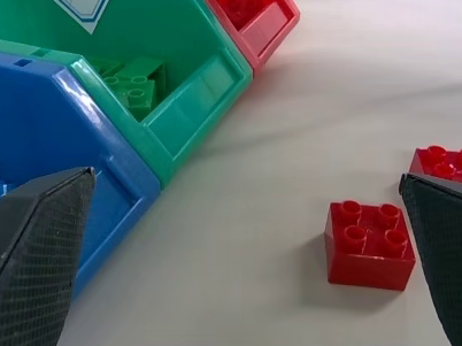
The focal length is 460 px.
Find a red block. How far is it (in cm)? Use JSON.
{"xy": [369, 248], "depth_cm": 18.7}
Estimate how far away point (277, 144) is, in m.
0.273
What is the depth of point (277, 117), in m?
0.298
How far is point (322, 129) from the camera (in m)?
0.286
